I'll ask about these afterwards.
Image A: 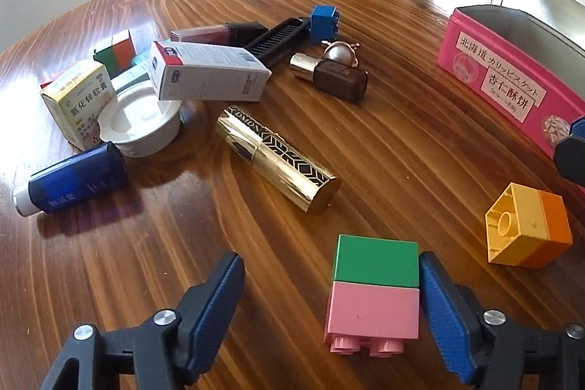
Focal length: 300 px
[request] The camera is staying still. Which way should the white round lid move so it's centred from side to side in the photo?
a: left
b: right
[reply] b
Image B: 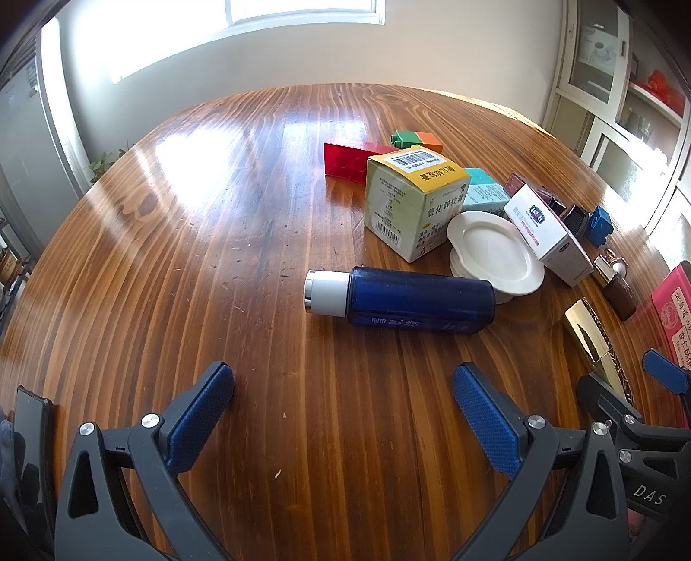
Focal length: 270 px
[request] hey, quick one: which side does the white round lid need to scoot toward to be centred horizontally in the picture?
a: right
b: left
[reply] b
